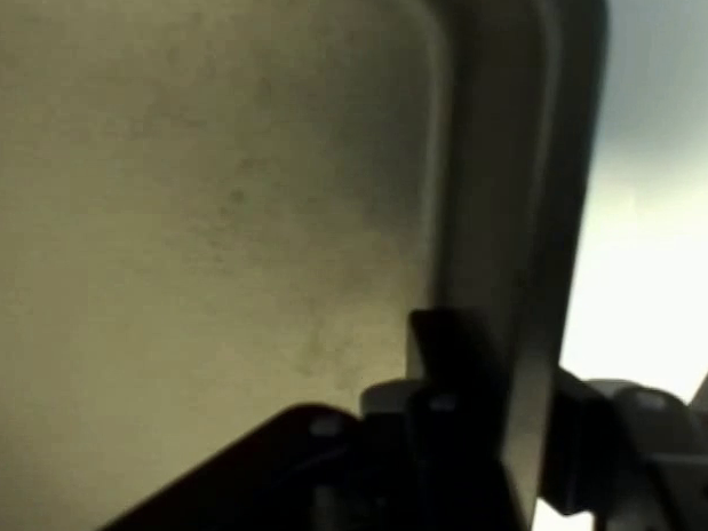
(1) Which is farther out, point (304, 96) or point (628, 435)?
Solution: Point (304, 96)
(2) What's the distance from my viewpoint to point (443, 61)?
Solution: 0.153 meters
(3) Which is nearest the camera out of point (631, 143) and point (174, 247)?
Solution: Point (174, 247)
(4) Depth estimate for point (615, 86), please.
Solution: 0.221 meters
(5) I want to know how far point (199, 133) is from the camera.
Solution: 0.159 meters
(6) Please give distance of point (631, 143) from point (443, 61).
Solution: 0.094 meters
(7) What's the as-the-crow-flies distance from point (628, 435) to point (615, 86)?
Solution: 0.129 meters
